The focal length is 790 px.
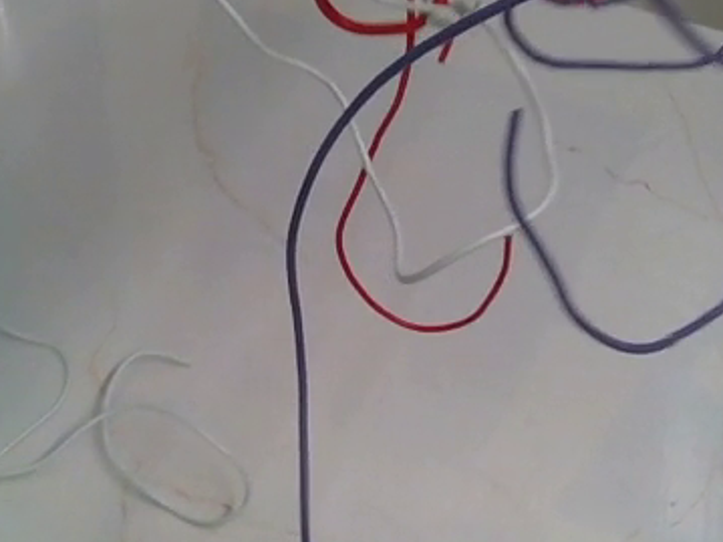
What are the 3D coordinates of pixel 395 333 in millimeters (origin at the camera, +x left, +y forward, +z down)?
(-13, 325, 26)

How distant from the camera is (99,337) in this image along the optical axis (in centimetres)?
30.1

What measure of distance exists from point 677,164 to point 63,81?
1.073ft

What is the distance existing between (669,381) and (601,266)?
6.4cm

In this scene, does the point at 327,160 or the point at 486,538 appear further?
the point at 327,160

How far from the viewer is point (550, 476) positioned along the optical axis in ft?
0.952

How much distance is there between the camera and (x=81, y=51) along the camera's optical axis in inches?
16.97

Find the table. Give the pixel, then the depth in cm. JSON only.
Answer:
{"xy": [617, 490], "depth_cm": 29.0}

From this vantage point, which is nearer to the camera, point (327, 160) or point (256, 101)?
point (327, 160)

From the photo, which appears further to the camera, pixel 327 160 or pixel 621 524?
pixel 327 160

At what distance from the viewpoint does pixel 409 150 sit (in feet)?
1.347

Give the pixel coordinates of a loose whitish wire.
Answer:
(29, 474)

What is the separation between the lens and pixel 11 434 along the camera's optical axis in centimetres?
26.6

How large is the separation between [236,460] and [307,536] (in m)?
0.037

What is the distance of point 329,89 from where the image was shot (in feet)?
1.436

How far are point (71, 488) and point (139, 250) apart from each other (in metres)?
0.114

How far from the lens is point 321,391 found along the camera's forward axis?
0.299m

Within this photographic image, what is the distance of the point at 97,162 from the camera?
1.215 feet

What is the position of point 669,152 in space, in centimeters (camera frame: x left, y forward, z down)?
(-16.4, 44.2, -6.3)
